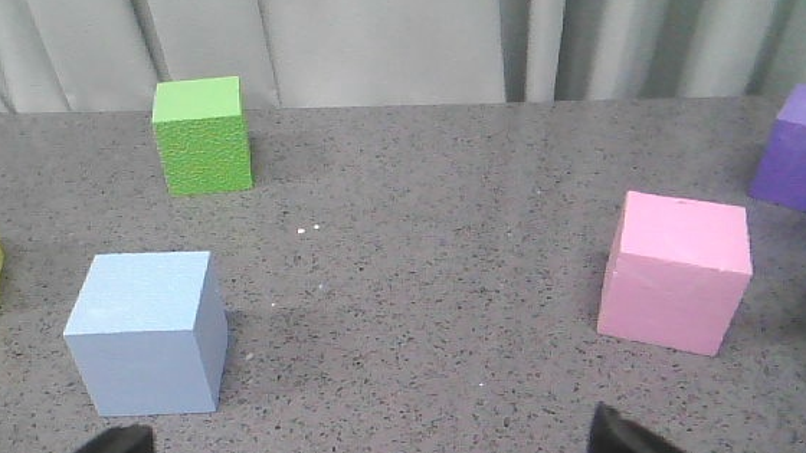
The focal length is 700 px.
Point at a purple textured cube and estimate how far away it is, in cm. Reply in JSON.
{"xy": [790, 170], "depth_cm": 47.4}
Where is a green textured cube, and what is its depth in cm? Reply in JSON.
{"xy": [199, 124], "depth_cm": 48.7}
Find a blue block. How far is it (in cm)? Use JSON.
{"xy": [144, 335], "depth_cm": 33.1}
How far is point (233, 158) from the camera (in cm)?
50.9
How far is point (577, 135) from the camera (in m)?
0.57
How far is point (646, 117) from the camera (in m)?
0.59
